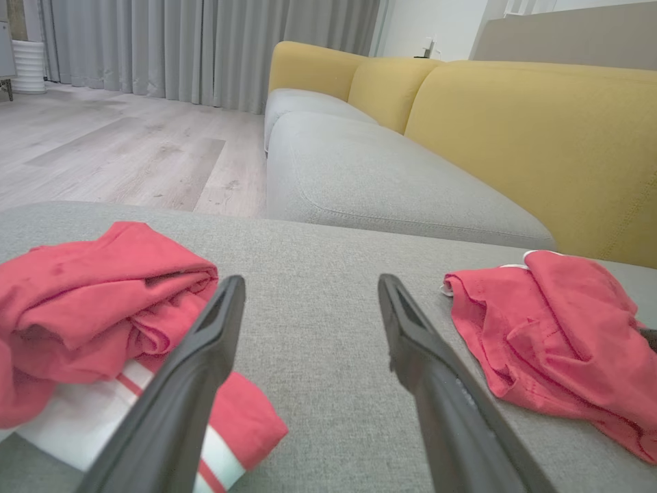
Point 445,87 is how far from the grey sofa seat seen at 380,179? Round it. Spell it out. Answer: eighty-five centimetres
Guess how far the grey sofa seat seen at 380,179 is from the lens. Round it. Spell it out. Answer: sixty-nine centimetres
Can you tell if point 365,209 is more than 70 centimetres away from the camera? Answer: no
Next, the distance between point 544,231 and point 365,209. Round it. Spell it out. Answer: forty centimetres
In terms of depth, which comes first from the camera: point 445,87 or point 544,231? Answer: point 544,231
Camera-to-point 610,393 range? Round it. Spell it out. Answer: nineteen centimetres
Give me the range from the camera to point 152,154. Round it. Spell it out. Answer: one hundred sixty-seven centimetres
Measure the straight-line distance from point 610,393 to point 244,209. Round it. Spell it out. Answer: one hundred twenty-three centimetres
